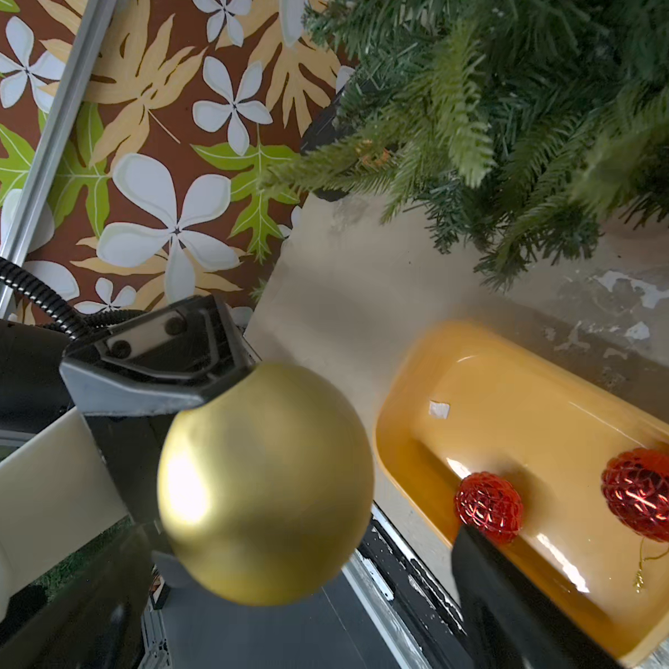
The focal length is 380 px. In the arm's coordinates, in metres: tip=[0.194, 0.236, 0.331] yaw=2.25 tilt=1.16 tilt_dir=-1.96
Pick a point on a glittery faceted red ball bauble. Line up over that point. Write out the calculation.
Glittery faceted red ball bauble: at (659, 495)
Where the gripper would land: (610, 542)
Error right in the image ≈ 0.044 m
Error up in the image ≈ 0.026 m
Image right, in the arm's axes = (cos(yaw), sin(yaw)) = (cos(2.25), sin(2.25)) = (-0.628, 0.778)
Image up, in the arm's axes = (-sin(yaw), cos(yaw)) = (-0.778, -0.628)
Move = error right · image right + error up · image up = 0.044 · (-0.628, 0.778) + 0.026 · (-0.778, -0.628) = (-0.048, 0.018) m
Goal = tip + move = (0.194, 0.236) + (-0.048, 0.018) = (0.146, 0.254) m
Distance to move = √((-0.048)² + 0.018²) = 0.051 m
Lined up to begin with (within 0.02 m)? 0.051 ≥ 0.02, so no
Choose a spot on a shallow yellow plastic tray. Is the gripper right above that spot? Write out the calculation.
Shallow yellow plastic tray: at (532, 426)
Where the gripper would land: (610, 542)
Error right in the image ≈ -0.031 m
Error up in the image ≈ 0.088 m
Image right, in the arm's axes = (cos(yaw), sin(yaw)) = (cos(2.25), sin(2.25)) = (-0.628, 0.778)
Image up, in the arm's axes = (-sin(yaw), cos(yaw)) = (-0.778, -0.628)
Move = error right · image right + error up · image up = -0.031 · (-0.628, 0.778) + 0.088 · (-0.778, -0.628) = (-0.049, -0.079) m
Goal = tip + move = (0.194, 0.236) + (-0.049, -0.079) = (0.145, 0.157) m
Distance to move = √((-0.049)² + (-0.079)²) = 0.093 m
Lined up (within 0.02 m)? 0.093 ≥ 0.02, so no
